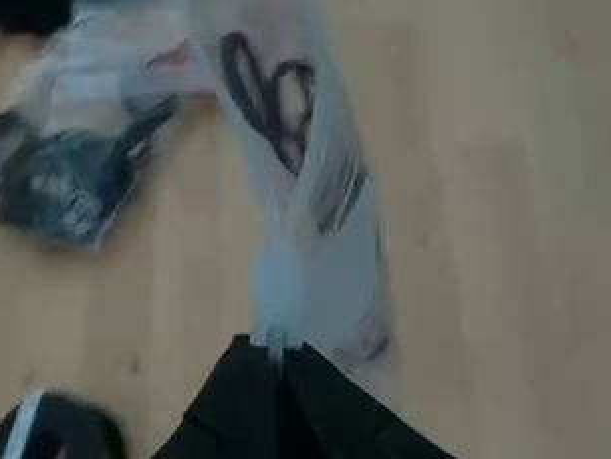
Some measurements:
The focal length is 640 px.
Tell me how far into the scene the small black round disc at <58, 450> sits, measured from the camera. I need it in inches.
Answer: 12.4
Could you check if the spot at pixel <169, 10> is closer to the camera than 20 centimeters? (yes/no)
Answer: no
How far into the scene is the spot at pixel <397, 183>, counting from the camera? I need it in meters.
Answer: 0.380
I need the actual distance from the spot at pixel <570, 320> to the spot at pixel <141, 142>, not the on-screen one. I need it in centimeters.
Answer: 26.5
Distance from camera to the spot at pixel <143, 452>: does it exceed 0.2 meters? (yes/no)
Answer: yes
